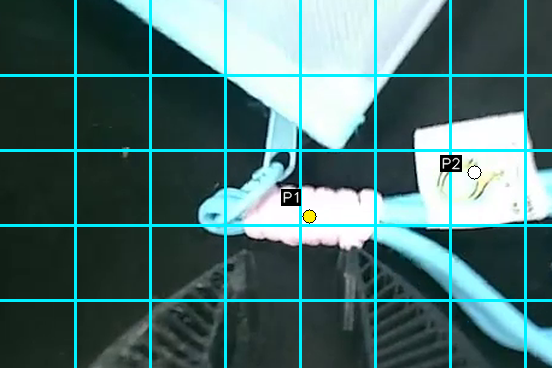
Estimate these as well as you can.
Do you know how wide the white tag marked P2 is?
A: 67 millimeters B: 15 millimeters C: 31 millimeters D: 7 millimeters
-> C
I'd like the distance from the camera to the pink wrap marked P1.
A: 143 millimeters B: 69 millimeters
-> A
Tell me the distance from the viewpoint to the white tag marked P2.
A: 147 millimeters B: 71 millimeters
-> A
